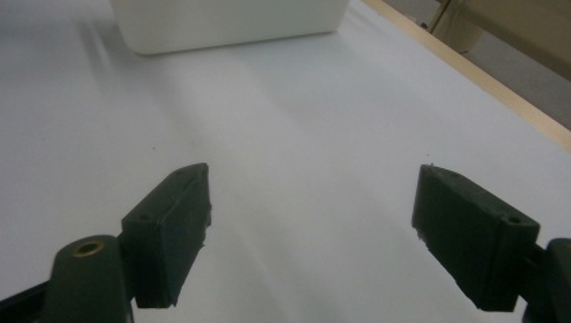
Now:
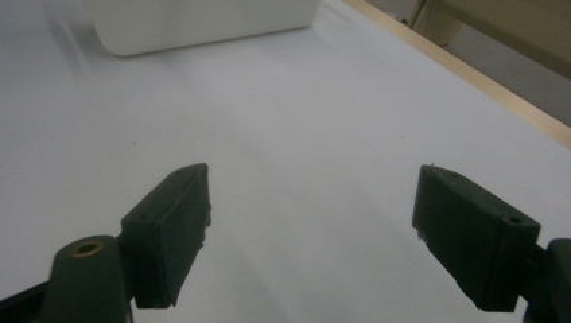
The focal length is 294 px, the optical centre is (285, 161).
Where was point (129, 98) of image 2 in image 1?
[151, 99]
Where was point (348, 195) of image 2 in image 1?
[371, 213]
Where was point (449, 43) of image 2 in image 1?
[468, 50]
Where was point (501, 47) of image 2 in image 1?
[523, 57]
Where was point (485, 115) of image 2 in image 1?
[515, 132]
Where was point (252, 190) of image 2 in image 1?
[273, 202]
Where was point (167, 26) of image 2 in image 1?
[192, 26]
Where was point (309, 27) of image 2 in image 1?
[333, 32]
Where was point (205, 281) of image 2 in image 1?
[222, 299]
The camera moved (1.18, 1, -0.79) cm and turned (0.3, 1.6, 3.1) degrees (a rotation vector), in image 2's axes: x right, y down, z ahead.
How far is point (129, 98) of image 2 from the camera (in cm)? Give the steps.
Same point in image 1: (151, 99)
Lens distortion: small
Without the rotation = (151, 99) rotated by (-0.3, -1.6, -3.1) degrees = (138, 107)
Disparity in x = 138 - 129 = 9 px, too small to triangulate
Depth ≈ 26.2 cm
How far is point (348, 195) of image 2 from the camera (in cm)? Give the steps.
Same point in image 1: (371, 213)
Lens distortion: small
Without the rotation = (371, 213) rotated by (-0.3, -1.6, -3.1) degrees = (365, 210)
Disparity in x = 365 - 348 = 17 px
Pixels from centre = 365 - 285 = 80 px
Depth = (focal length · move right - pixels from centre · move ahead) / disparity = (294 · 1.18 - 80 · (-0.79)) / 17 = (346.92 - (-63.2)) / 17 = 410.12 / 17 = 24.1 cm
